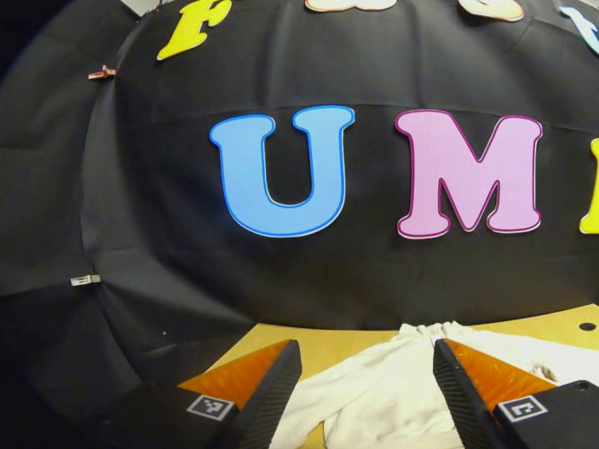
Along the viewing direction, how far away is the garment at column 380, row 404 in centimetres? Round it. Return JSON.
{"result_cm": 37}
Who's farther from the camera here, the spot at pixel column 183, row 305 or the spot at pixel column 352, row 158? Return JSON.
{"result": "spot at pixel column 183, row 305"}
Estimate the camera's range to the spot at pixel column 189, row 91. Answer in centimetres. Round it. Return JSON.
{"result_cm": 59}
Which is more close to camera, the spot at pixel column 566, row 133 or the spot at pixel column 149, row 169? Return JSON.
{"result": "spot at pixel column 566, row 133"}
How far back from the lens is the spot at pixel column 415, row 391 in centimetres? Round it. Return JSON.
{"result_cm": 39}
